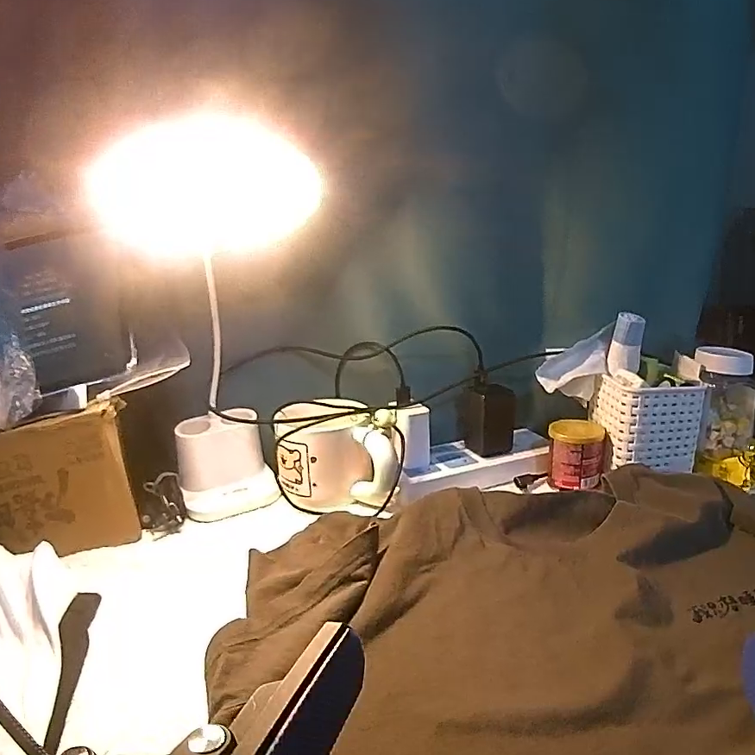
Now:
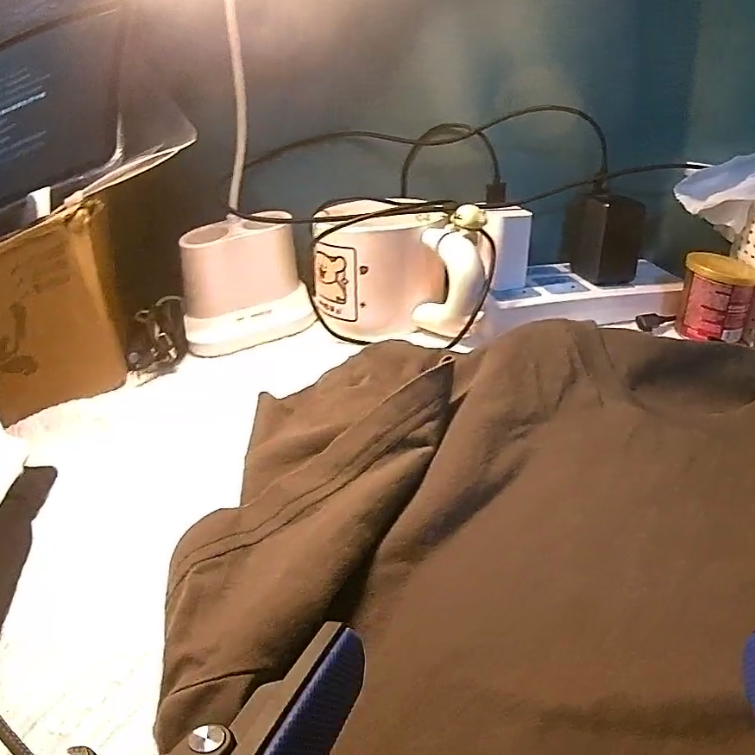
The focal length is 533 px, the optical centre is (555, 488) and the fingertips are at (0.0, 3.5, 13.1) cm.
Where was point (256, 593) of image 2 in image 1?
[267, 664]
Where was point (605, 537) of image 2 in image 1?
[481, 628]
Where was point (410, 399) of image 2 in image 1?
[351, 550]
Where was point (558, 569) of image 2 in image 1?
[450, 648]
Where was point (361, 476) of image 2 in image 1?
[324, 600]
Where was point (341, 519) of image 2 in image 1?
[314, 622]
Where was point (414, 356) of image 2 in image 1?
[353, 522]
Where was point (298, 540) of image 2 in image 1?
[289, 635]
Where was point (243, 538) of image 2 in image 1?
[254, 635]
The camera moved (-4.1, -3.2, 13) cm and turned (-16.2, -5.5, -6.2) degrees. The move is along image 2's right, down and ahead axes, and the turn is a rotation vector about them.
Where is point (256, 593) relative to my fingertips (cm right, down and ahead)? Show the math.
Same point in image 1: (267, 664)
Lens distortion: too large to triangulate
Estimated depth ~ 16.1 cm
Right of the camera ~ -10.4 cm
Down from the camera ~ 3.7 cm
Offset = (right, down, depth) - fingertips = (-10.4, 3.7, 16.1) - (0.0, 3.5, 13.1) = (-10.4, 0.2, 3.0) cm
Would closing now pinch that exact spot? no
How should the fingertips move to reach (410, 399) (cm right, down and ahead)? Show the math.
Same point in image 1: (351, 550)
Lens distortion: too large to triangulate
Estimated depth ~ 23.9 cm
Right of the camera ~ -6.8 cm
Down from the camera ~ -4.2 cm
Offset = (right, down, depth) - fingertips = (-6.8, -4.2, 23.9) - (0.0, 3.5, 13.1) = (-6.8, -7.7, 10.8) cm
Would closing now pinch that exact spot? no
